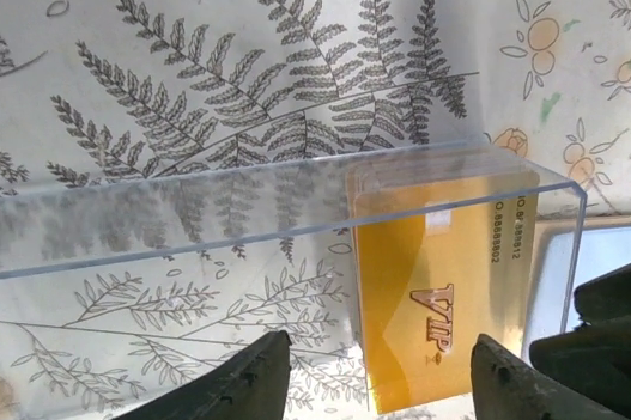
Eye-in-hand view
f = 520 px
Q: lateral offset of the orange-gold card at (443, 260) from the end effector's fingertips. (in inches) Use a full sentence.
Measured sideways from the fingers, the position of the orange-gold card at (443, 260) is 0.8 inches to the right.

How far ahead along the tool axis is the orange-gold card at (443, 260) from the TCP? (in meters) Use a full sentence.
Along the tool axis, the orange-gold card at (443, 260) sits beyond the tool tip by 0.031 meters.

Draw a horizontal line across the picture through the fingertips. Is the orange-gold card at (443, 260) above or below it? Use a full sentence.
The orange-gold card at (443, 260) appears above the fingertips in the picture.

